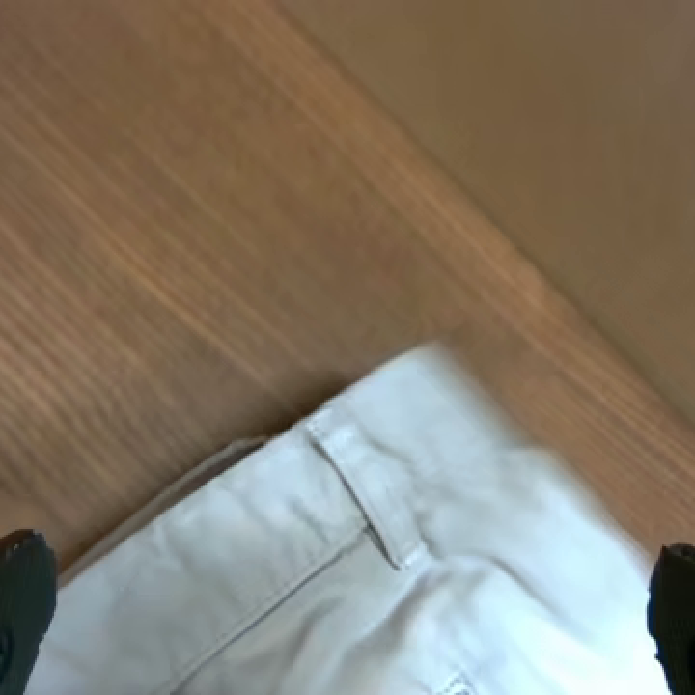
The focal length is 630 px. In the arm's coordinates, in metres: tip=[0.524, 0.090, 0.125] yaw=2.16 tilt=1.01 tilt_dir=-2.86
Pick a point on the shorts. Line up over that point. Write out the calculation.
Shorts: pixel (400, 558)
Spot straight below the gripper: (176, 622)
Offset right in the picture ≈ 0.080 m
Offset up in the picture ≈ 0.026 m
Picture right, in the arm's axes = (cos(yaw), sin(yaw)) = (cos(2.16), sin(2.16)) = (-0.556, 0.831)
Picture up, in the arm's axes = (-sin(yaw), cos(yaw)) = (-0.831, -0.556)
Move = offset right * picture right + offset up * picture up = 0.080 * (-0.556, 0.831) + 0.026 * (-0.831, -0.556) = (-0.066, 0.052) m
Target = tip + move = (0.524, 0.090) + (-0.066, 0.052) = (0.458, 0.142) m
Length of the move = sqrt((-0.066)^2 + 0.052^2) = 0.084 m
Lined up before the move (within 0.02 m)? 0.084 >= 0.02, so no
